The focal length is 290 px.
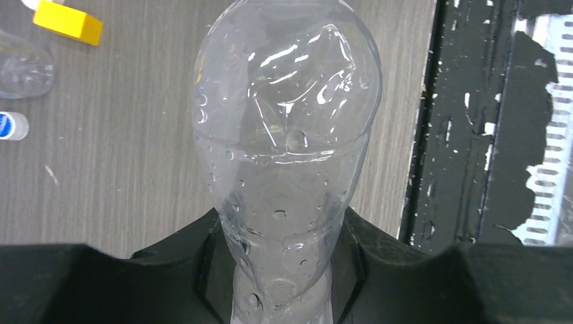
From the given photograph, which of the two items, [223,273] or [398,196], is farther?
[398,196]

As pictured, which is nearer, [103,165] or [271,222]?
[271,222]

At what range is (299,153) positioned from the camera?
0.229 feet

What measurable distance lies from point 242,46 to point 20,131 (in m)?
0.36

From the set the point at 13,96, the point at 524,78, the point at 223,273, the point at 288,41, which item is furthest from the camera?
the point at 13,96

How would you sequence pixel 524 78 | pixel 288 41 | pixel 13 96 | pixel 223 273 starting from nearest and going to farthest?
pixel 288 41, pixel 223 273, pixel 524 78, pixel 13 96

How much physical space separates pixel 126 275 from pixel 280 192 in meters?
0.04

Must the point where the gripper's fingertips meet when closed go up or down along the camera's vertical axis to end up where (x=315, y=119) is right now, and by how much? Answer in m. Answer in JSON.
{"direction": "up", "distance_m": 0.028}

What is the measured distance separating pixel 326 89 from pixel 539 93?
0.975 ft

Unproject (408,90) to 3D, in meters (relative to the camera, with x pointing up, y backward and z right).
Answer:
(0.069, -0.276, 0.116)

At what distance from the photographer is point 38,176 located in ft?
1.04

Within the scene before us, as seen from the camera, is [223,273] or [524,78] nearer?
[223,273]

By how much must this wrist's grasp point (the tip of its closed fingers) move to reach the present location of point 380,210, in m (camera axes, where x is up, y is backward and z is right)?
(-0.028, -0.136, 0.095)

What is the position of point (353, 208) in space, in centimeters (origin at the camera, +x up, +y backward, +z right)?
(-4.6, -28.8, 6.6)

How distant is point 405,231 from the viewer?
284 millimetres

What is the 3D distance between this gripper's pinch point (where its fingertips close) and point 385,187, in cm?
16.7

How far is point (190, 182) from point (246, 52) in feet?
0.83

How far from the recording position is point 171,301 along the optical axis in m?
0.06

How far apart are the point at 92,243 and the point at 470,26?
17.37 inches

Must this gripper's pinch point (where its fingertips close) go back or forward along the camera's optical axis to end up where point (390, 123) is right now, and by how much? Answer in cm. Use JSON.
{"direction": "forward", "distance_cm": 13.0}

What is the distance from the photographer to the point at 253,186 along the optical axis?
2.88 inches

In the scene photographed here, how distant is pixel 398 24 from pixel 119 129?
0.982 feet

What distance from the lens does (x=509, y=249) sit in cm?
3.5

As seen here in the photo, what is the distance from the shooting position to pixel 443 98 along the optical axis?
0.27 meters

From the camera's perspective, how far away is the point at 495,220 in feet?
0.89

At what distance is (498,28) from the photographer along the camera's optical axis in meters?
0.26

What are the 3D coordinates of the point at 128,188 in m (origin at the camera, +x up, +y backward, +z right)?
(-0.028, -0.308, -0.168)
